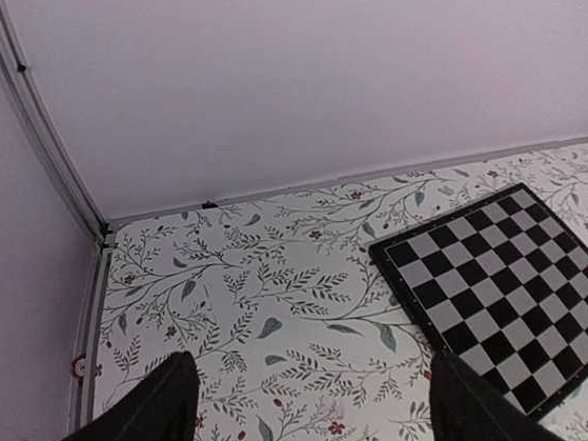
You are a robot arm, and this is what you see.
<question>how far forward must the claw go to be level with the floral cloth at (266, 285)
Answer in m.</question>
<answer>0.268 meters ahead.</answer>
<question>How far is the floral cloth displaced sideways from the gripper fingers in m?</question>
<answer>Close to 0.056 meters to the left.</answer>
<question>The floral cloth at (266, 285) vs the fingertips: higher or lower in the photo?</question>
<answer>The floral cloth at (266, 285) is higher in the photo.</answer>
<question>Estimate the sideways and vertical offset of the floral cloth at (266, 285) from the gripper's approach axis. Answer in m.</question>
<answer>You'd move 0.056 meters to the left and 0.196 meters down.</answer>
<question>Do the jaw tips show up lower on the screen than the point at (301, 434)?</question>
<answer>No.</answer>
